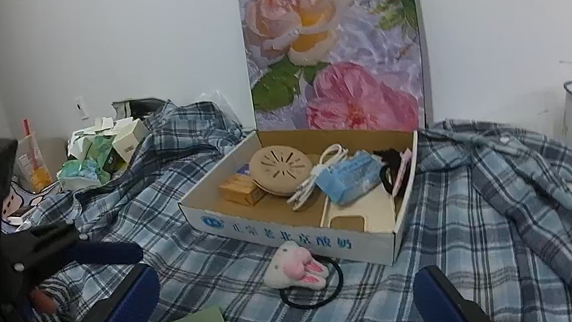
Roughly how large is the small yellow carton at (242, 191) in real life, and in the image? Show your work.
Physical size ~ 4.0 cm
Endpoints: (230, 202), (254, 181)
Apparent size = sqrt((254 - 230)**2 + (202 - 181)**2) = 32 px
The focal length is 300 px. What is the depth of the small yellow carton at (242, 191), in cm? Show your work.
Depth = focal length * physical size / apparent size = 300 * 4.0 / 32 = 37.5 cm
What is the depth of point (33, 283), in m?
0.14
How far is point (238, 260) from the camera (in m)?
0.29
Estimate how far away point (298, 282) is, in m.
0.23
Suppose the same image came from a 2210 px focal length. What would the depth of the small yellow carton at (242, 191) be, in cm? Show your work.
Depth = focal length * physical size / apparent size = 2210 * 4.0 / 32 = 276.2 cm
